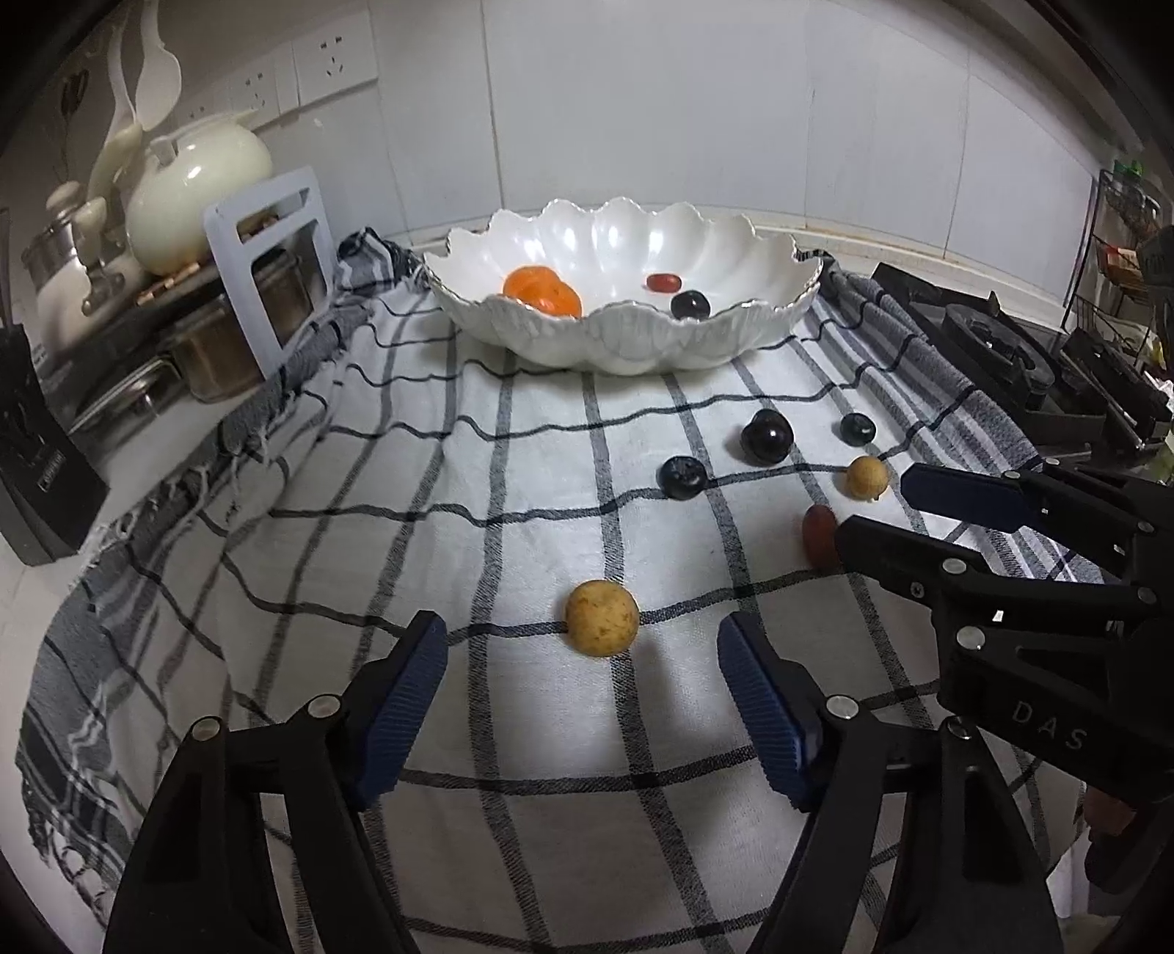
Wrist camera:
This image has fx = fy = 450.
Query: What's the small yellow fruit at 601,614's width in centimeters? Answer in JSON.
Result: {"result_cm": 2.5}
Query: Not the pixel distance, the real one: how far is the small yellow fruit at 601,614 from the checked cloth at 572,803 in centimeters? Answer in JSON.
Result: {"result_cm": 6.5}
